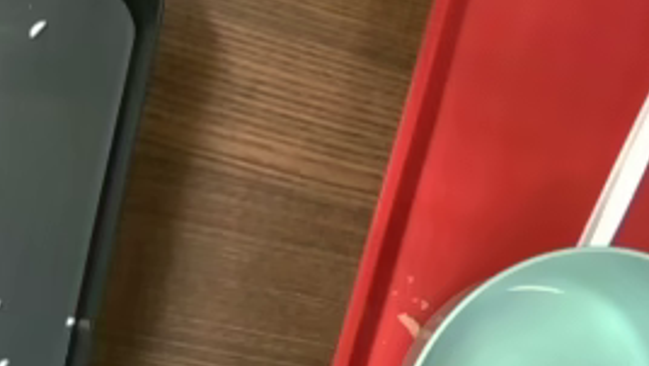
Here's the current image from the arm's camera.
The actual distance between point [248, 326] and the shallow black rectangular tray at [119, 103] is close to 8.4 cm.
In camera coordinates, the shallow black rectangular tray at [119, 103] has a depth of 25.5 cm.
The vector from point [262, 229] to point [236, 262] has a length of 1.4 cm.
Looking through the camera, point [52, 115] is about 25.2 cm away.
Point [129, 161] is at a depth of 23.7 cm.
